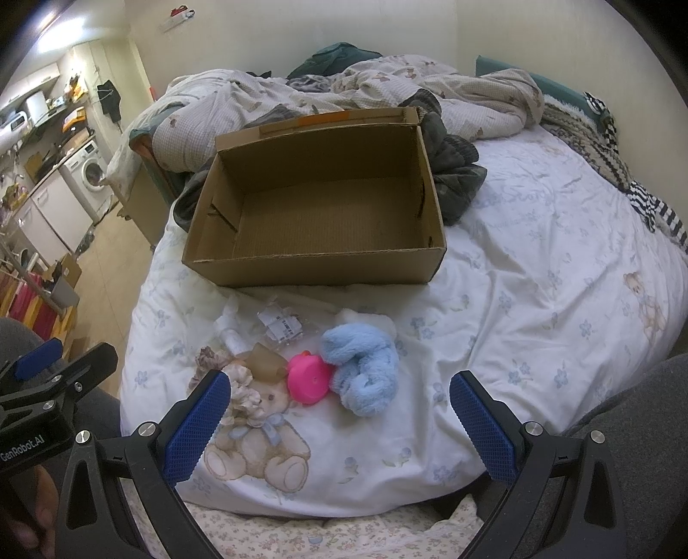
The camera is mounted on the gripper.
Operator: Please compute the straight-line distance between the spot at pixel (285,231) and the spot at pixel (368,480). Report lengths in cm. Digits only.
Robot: 33.1
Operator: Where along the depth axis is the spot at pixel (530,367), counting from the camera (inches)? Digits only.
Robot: 8.9
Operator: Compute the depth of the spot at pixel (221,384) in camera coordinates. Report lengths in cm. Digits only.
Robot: 10.0
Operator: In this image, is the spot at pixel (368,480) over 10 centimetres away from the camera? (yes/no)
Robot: yes
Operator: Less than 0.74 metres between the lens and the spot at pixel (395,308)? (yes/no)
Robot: yes
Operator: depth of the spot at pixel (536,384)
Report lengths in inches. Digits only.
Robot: 8.4
